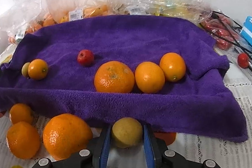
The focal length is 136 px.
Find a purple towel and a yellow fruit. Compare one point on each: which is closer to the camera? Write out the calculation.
Purple towel: at (124, 35), depth ≈ 24.3 cm
Yellow fruit: at (126, 135), depth ≈ 10.1 cm
Compare the depths: 10.1 < 24.3
Answer: yellow fruit
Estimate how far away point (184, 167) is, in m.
0.061
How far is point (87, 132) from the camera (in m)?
0.103
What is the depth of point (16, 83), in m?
0.184
